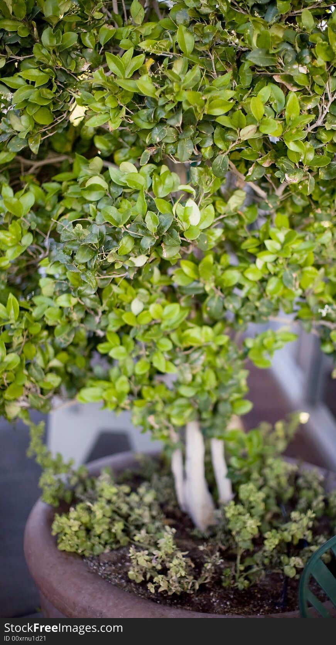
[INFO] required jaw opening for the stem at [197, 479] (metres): 0.04
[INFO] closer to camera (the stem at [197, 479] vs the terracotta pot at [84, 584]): terracotta pot
